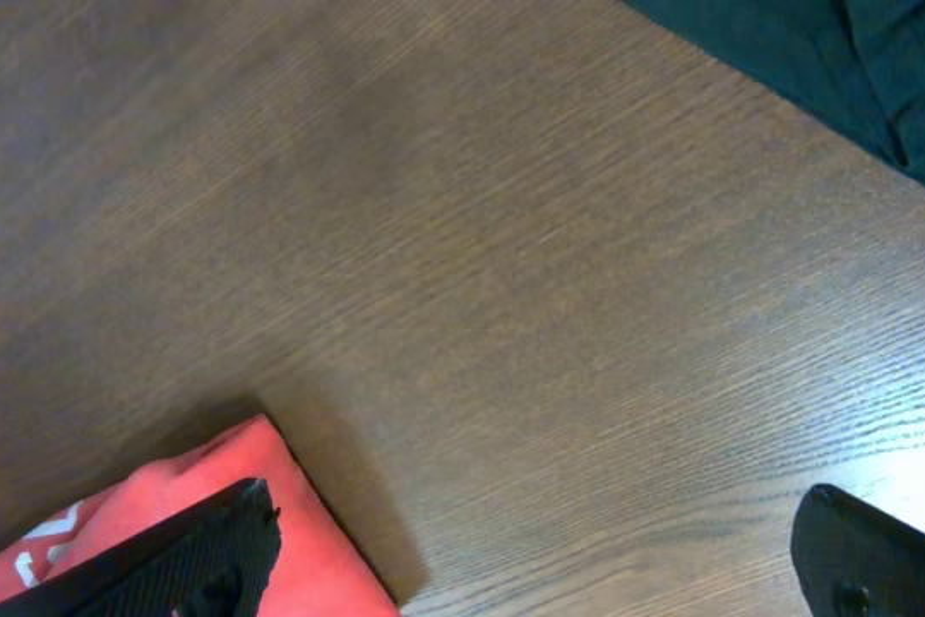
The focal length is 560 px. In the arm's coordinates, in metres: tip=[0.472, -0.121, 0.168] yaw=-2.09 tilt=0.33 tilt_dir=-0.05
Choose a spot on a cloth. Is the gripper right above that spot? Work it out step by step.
Cloth: at (324, 583)
Where the gripper would land: (593, 330)
Gap right in the image ≈ -0.143 m
Gap up in the image ≈ -0.143 m
Image right, in the arm's axes = (cos(yaw), sin(yaw)) = (cos(-2.09), sin(-2.09)) = (-0.496, -0.868)
Image up, in the arm's axes = (-sin(yaw), cos(yaw)) = (0.868, -0.496)
Move = gap right × image right + gap up × image up = -0.143 × (-0.496, -0.868) + (-0.143) × (0.868, -0.496) = (-0.053, 0.195) m
Goal = tip + move = (0.472, -0.121) + (-0.053, 0.195) = (0.419, 0.074) m
Distance to move = √((-0.053)² + 0.195²) = 0.202 m
Lined up (within 0.02 m)? 0.202 ≥ 0.02, so no
